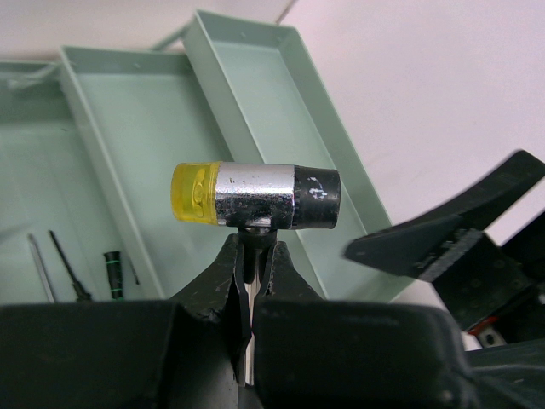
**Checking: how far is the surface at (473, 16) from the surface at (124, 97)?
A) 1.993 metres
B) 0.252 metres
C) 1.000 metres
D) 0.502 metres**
D

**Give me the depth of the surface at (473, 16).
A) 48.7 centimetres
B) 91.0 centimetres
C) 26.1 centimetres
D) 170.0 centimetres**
A

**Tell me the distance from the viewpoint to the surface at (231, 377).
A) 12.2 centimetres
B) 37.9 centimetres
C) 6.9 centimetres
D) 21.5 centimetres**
C

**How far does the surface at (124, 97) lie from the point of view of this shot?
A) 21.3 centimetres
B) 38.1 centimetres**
B

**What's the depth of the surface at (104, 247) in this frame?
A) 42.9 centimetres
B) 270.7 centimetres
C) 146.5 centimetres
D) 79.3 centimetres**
A

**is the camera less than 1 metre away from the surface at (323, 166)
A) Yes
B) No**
A

